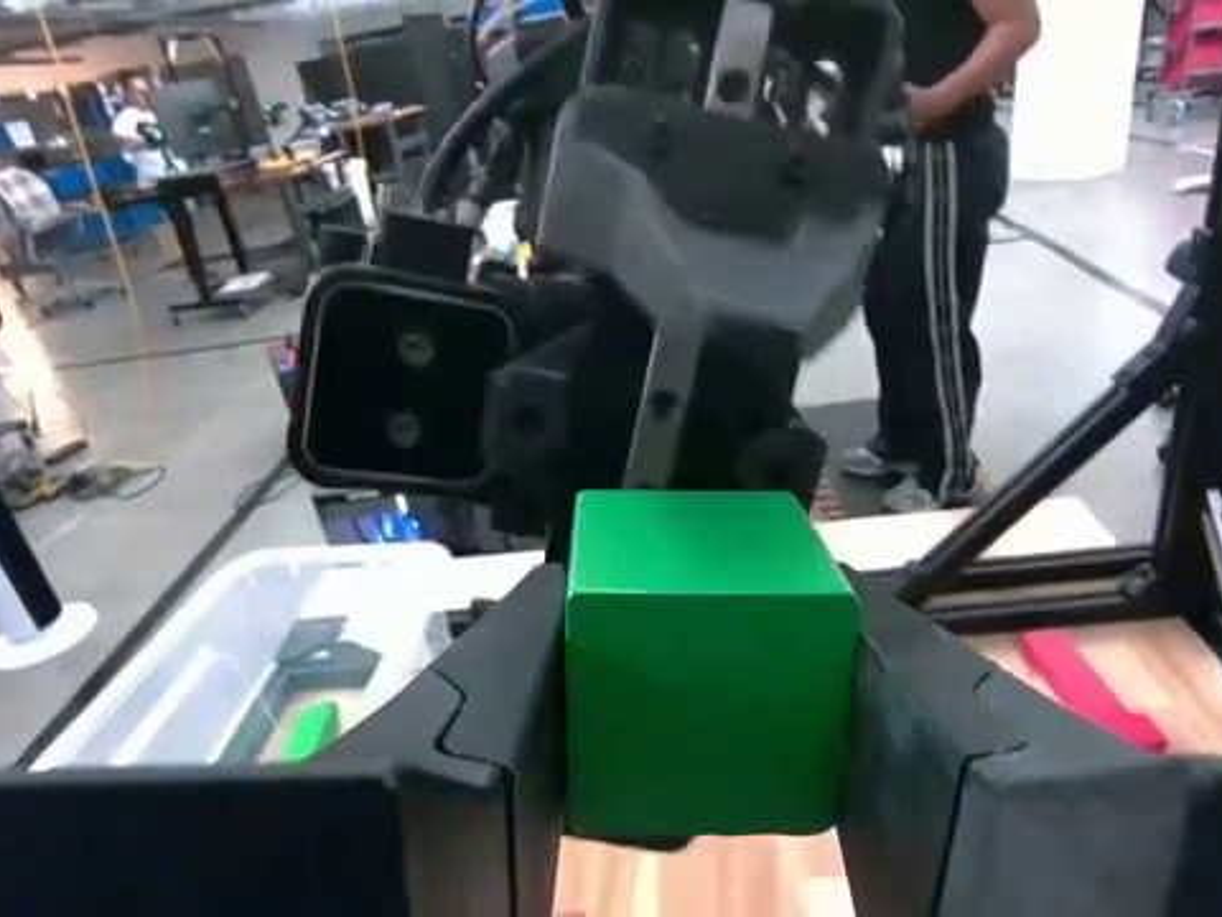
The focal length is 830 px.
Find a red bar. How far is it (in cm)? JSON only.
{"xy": [1055, 658], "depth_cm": 59.6}
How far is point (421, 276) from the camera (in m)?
0.18
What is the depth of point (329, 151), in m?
5.00
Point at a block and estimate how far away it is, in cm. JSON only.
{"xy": [711, 597], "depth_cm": 7.6}
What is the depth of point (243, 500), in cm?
309.9
